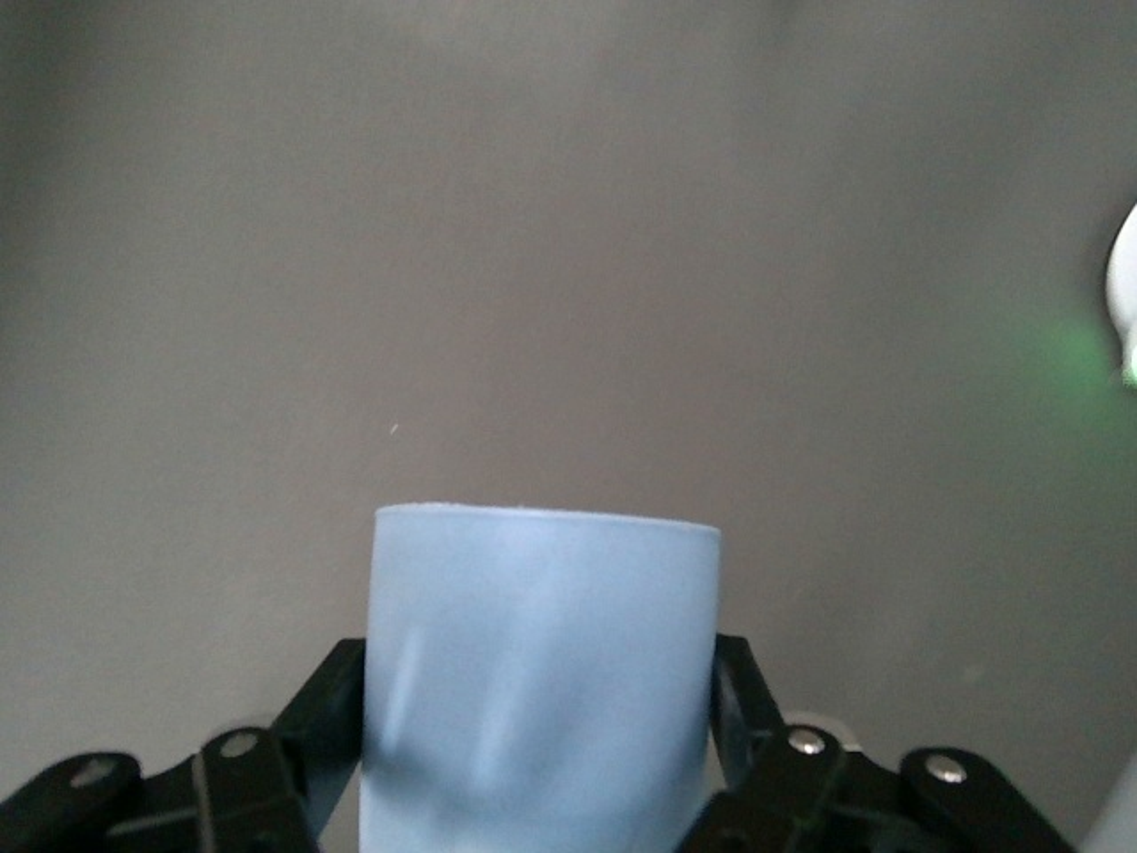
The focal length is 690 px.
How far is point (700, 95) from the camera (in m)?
0.479
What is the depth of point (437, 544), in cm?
12.0
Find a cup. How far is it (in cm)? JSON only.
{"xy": [542, 638], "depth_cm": 11.3}
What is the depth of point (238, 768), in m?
0.104
